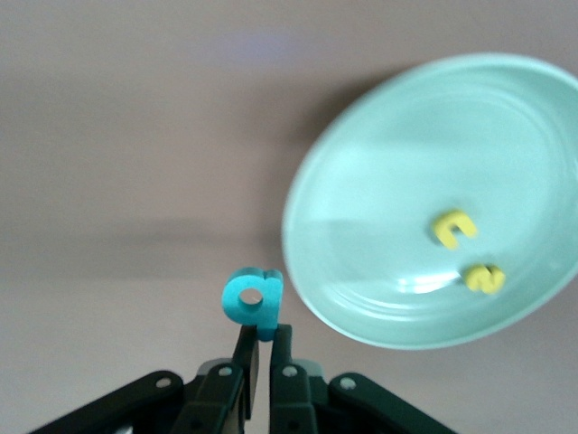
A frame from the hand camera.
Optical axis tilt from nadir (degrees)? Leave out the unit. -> 29
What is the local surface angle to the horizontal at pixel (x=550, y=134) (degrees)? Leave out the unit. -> 23
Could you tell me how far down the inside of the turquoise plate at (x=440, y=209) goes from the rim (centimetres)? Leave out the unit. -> 2.2
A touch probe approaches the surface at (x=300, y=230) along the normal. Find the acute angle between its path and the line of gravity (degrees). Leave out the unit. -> 48
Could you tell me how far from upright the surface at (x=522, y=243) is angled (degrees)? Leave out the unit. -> 75
